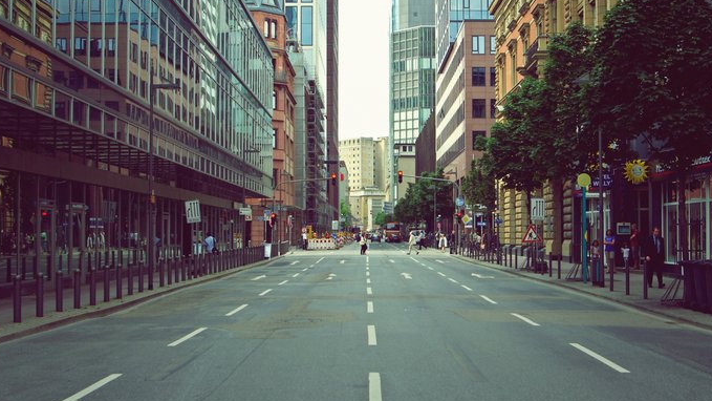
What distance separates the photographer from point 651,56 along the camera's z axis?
1673 cm

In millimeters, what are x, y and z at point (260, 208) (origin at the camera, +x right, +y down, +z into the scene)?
(-10493, 868, 78742)

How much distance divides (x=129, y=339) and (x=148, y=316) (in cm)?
384

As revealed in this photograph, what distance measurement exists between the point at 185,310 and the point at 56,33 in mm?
10208

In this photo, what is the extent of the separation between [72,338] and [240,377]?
5337mm

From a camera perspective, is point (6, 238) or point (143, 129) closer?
point (6, 238)

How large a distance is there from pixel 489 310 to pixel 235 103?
1502 inches

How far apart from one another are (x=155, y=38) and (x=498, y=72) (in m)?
34.4

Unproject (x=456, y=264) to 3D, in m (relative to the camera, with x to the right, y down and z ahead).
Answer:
(6.12, 3.86, 43.35)

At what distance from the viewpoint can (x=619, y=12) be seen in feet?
56.0

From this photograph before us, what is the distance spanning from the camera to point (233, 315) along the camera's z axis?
16009 mm

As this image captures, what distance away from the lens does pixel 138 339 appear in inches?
486

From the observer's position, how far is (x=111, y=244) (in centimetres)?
2880

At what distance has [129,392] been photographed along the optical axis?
8.02m

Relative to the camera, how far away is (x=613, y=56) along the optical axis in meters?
17.0

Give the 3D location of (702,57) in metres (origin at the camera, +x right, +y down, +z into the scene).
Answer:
(7.78, -3.22, 16.00)

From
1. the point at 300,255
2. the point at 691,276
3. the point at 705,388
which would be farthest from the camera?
the point at 300,255

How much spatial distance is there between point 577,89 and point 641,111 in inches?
340

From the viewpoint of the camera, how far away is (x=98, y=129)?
918 inches

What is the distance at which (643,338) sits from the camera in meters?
12.3

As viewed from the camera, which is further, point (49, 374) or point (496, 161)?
point (496, 161)

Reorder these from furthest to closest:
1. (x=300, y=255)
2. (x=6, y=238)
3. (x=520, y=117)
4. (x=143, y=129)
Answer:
(x=300, y=255) > (x=520, y=117) > (x=143, y=129) > (x=6, y=238)
